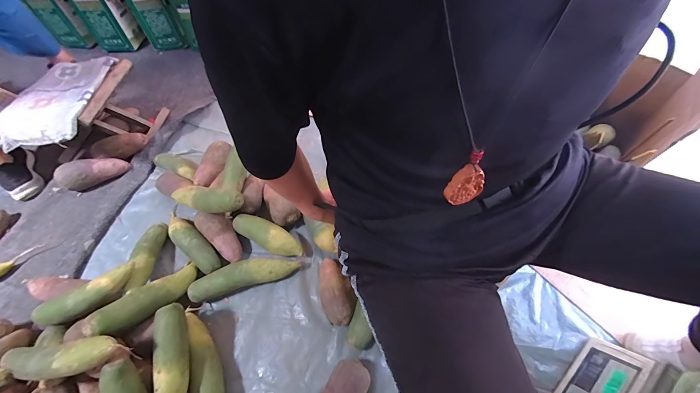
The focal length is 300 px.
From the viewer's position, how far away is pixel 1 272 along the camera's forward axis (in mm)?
735

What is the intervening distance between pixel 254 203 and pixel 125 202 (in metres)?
0.404

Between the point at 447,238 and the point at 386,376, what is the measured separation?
0.399 metres

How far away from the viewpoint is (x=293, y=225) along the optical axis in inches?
31.13

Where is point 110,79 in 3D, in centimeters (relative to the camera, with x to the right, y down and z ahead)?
(-67.4, -33.0, 85.1)

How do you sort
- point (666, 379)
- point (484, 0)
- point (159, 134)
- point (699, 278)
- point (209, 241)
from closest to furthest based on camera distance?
point (484, 0) < point (699, 278) < point (666, 379) < point (209, 241) < point (159, 134)

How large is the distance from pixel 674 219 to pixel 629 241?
5.3 centimetres

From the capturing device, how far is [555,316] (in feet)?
2.122

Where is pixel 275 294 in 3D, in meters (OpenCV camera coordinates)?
(-0.172, 0.227, 0.698)

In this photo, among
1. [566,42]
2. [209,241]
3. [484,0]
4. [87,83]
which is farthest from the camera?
[87,83]

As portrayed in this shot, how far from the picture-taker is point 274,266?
2.284ft

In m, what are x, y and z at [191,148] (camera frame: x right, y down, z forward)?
(-0.497, -0.150, 0.948)

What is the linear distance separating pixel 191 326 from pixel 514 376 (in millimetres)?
585

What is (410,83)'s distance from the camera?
199 millimetres

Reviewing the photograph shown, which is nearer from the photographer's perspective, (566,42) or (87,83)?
(566,42)

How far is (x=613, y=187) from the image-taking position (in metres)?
0.383

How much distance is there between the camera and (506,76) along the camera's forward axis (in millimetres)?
202

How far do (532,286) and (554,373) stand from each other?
17.2cm

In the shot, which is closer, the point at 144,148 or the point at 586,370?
the point at 586,370

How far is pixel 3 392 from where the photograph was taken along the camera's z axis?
0.523 m

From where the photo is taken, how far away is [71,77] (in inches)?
34.47

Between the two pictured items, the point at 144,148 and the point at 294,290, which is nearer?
the point at 294,290

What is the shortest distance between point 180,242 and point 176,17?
3.205 ft
